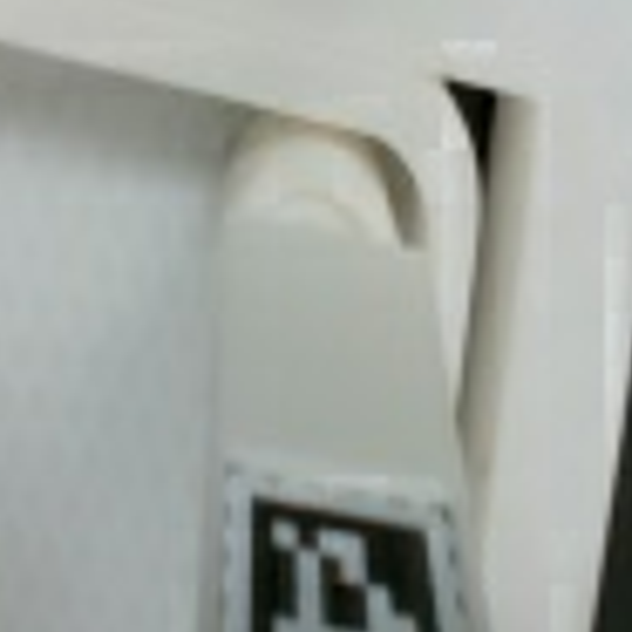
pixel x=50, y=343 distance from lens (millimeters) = 196
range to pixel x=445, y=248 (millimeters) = 169
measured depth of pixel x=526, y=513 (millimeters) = 178
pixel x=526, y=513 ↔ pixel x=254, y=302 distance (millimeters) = 58
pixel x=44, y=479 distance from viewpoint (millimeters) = 201
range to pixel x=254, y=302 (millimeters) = 144
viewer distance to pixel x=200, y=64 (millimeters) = 162
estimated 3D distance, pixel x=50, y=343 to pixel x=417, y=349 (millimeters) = 83
